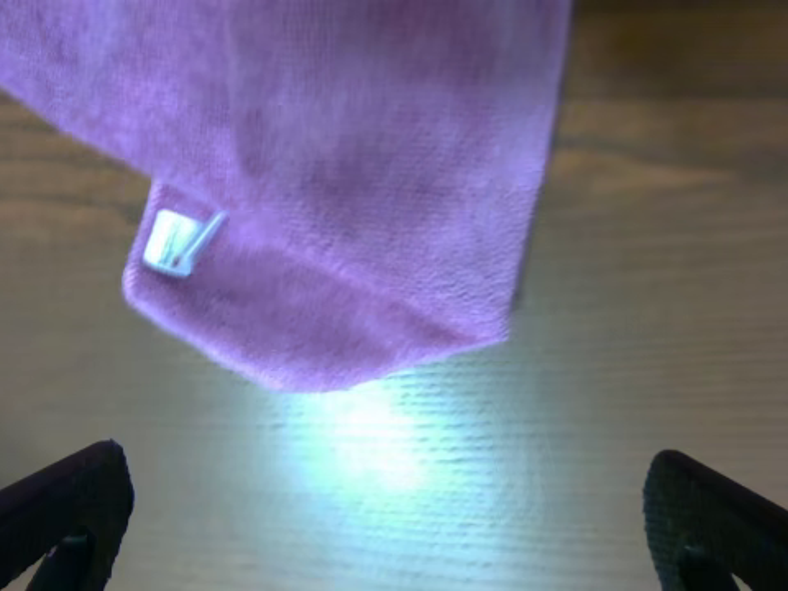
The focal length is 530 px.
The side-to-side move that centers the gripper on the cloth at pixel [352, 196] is 0.9cm to the left.
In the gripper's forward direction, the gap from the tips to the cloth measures 7.5cm.
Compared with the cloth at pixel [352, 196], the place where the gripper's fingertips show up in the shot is lower.
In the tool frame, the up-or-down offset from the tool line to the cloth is 3.4cm up.
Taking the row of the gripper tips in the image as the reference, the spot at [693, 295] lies above it.
